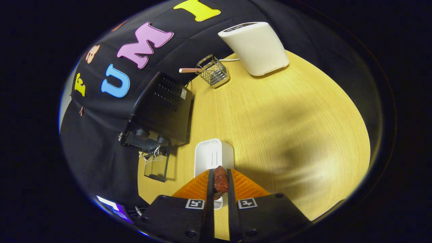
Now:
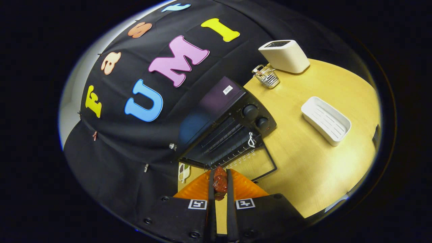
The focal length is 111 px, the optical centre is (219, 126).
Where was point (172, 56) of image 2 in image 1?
[137, 41]
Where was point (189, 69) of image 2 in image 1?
[152, 51]
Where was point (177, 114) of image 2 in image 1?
[141, 93]
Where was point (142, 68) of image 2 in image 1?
[113, 55]
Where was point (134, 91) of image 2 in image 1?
[107, 74]
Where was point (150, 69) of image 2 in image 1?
[118, 55]
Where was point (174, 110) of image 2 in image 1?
[138, 89]
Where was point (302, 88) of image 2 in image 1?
[238, 103]
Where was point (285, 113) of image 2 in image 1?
[200, 128]
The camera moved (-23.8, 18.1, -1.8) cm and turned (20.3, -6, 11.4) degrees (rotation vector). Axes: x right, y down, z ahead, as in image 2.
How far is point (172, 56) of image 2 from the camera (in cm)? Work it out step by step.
In image 1: (137, 41)
Lens distortion: too large to triangulate
Estimated depth ≈ 54.7 cm
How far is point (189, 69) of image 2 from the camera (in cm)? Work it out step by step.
In image 1: (152, 51)
Lens distortion: too large to triangulate
Estimated depth ≈ 62.9 cm
